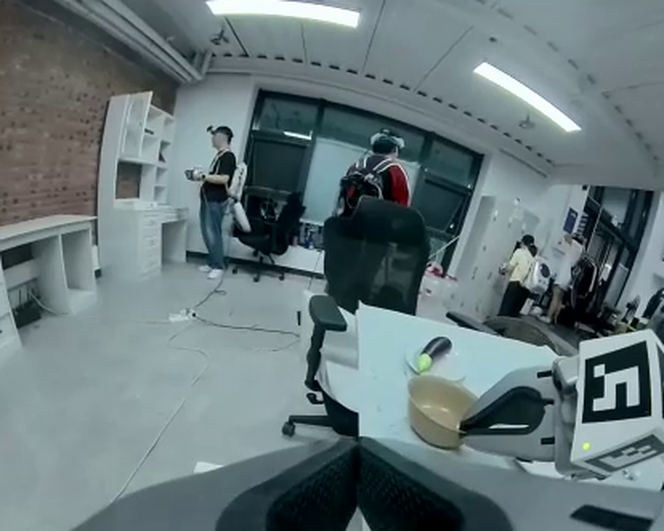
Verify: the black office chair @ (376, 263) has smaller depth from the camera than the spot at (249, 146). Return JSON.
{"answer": true}
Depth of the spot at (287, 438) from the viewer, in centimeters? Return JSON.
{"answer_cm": 91.4}
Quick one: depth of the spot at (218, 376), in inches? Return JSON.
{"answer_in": 48.2}
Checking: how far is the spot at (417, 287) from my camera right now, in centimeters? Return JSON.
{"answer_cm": 108.3}
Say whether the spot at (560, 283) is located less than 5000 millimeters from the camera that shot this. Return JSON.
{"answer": true}
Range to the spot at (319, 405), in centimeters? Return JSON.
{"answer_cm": 115.9}
